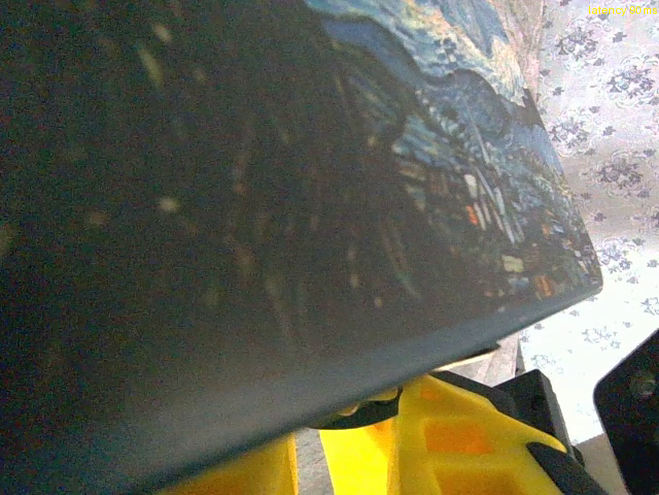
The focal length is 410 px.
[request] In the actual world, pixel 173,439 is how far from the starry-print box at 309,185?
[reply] 3.5 cm
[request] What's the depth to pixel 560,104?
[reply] 56.4 cm
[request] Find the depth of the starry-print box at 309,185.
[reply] 5.7 cm
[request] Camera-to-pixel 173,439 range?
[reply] 4.0 cm
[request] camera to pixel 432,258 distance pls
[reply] 7.2 cm
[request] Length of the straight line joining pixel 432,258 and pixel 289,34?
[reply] 4.4 cm
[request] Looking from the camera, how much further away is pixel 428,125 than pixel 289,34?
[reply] 2.3 cm
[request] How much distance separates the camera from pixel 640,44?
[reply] 50.2 cm
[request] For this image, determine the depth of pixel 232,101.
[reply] 5.1 cm
